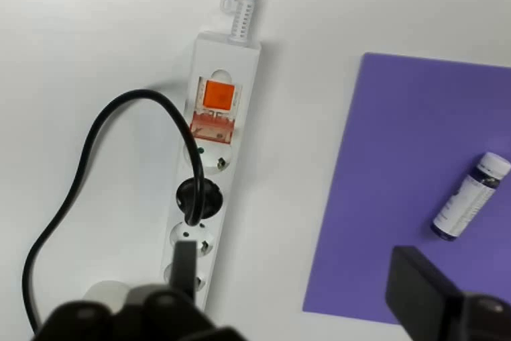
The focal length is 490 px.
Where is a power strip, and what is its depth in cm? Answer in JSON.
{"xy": [214, 160], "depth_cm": 41.0}
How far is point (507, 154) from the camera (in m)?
0.412
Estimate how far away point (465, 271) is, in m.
0.469
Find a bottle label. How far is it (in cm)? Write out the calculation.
Position in the image: (463, 205)
Endpoints: (443, 232), (480, 184)
Size in the image = √((480 - 443)² + (232 - 184)²) = 61 px
Physical size ≈ 4.9 cm
Distance = focal length × physical size / size in the image = 490 × 4.9 / 61 = 39.4 cm
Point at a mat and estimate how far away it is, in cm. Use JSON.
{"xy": [398, 124], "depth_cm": 41.1}
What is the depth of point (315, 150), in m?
0.430
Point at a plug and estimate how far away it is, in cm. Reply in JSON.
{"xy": [212, 198], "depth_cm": 42.5}
